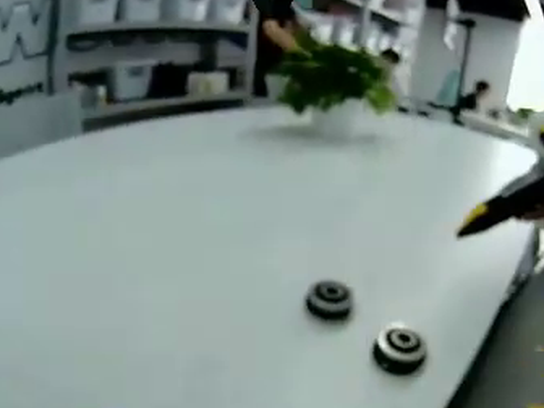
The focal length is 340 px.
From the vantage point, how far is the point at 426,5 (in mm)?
4390

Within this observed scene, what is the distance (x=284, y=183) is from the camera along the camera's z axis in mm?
607

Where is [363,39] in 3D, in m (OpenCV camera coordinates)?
(0.906, -1.801, 3.324)

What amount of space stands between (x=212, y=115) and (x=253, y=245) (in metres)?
0.973

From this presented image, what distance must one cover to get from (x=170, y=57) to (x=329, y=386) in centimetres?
294.6

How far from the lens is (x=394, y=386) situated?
0.219m

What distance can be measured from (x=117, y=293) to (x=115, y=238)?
11.7 cm

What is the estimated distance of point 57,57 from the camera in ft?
5.551

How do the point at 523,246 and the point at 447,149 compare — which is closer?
the point at 523,246

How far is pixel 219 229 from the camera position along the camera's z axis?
441 mm

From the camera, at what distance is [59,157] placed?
2.577 feet

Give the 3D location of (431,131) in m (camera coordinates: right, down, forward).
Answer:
(0.690, -0.341, 1.393)

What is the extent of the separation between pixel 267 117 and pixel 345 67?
48.0 centimetres

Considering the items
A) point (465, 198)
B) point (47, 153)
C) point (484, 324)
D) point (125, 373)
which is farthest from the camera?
point (47, 153)

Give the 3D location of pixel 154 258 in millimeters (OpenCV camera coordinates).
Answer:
(-134, 57, 371)

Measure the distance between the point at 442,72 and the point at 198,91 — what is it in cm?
378.8

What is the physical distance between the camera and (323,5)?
3.095 m

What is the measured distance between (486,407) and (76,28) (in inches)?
91.50

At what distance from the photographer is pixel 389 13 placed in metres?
3.430

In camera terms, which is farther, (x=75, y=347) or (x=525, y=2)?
(x=525, y=2)

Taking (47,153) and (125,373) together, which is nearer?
(125,373)

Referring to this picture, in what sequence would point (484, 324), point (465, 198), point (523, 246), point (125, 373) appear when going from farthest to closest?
point (465, 198) → point (523, 246) → point (484, 324) → point (125, 373)

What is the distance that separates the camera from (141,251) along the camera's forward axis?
15.07 inches
